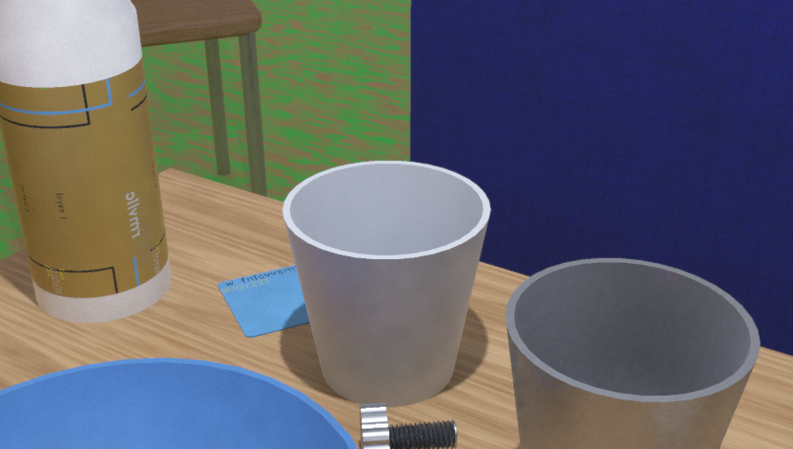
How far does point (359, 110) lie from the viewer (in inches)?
96.63

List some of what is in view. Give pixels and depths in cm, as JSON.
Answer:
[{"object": "cup", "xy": [386, 300], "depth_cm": 40.7}]

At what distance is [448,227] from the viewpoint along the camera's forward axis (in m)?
0.465

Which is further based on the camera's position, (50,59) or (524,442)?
(50,59)

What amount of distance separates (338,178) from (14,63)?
150 millimetres

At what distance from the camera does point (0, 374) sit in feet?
1.532

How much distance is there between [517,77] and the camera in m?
0.869

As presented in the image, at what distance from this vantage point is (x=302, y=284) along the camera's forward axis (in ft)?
1.416

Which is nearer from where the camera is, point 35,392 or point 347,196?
point 35,392

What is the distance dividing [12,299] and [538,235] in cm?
52.3

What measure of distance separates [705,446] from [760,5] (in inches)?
19.44

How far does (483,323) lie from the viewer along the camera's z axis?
0.502 metres

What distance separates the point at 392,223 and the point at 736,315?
0.175 m

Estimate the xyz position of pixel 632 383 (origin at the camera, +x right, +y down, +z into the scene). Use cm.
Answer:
(9.3, 6.3, 39.9)

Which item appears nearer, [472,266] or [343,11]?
[472,266]

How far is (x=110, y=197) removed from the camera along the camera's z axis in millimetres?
475

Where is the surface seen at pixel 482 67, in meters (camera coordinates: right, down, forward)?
(0.075, -0.137, 0.883)

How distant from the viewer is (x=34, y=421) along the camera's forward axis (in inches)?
15.47
